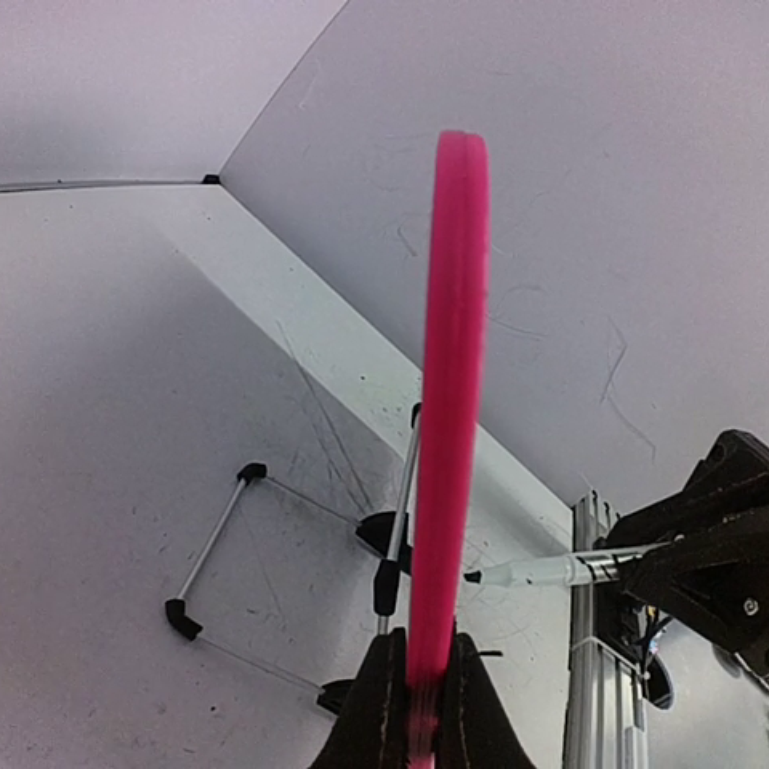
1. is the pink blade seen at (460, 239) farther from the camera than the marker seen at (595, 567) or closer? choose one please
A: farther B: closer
B
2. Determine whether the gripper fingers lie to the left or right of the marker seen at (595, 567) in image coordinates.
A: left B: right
A
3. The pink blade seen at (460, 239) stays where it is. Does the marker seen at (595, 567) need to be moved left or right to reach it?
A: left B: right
A
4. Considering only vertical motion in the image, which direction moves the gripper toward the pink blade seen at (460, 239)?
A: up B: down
A
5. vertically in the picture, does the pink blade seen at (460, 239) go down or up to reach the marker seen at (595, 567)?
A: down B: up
A
